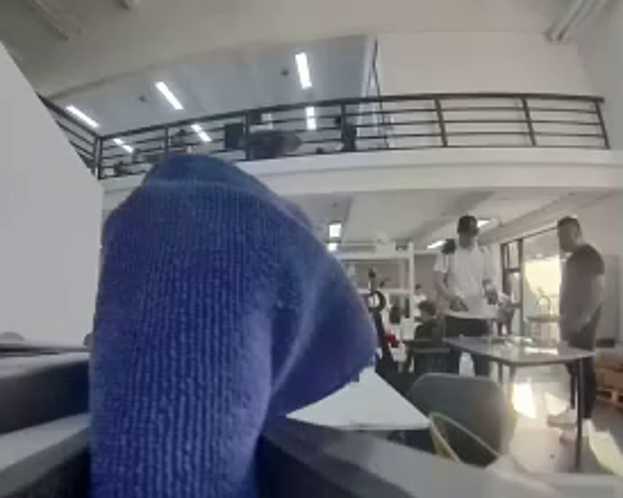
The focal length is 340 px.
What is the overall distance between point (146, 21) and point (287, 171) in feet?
12.919

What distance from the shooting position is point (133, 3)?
4.751 metres

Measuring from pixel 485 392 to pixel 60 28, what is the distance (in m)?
7.709

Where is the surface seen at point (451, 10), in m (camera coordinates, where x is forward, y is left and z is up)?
(4.842, -2.368, 3.529)

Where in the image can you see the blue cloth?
[201, 392]

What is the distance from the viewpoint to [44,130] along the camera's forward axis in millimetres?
1904

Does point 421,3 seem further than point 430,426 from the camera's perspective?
Yes

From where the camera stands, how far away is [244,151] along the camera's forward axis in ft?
16.001

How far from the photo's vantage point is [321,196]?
4644mm

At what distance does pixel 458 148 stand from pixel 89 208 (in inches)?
165.65

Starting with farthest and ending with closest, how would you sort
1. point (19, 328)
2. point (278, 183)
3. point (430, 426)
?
point (278, 183) → point (19, 328) → point (430, 426)

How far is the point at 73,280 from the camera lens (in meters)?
2.270

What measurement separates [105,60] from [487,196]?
6.538m

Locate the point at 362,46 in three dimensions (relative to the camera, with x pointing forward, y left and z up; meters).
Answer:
(6.100, -1.132, 3.683)

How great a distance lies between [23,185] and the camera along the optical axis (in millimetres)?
1707

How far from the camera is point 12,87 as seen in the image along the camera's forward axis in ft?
5.086

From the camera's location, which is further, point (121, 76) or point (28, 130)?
point (121, 76)

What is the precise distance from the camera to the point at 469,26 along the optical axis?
485.4 centimetres
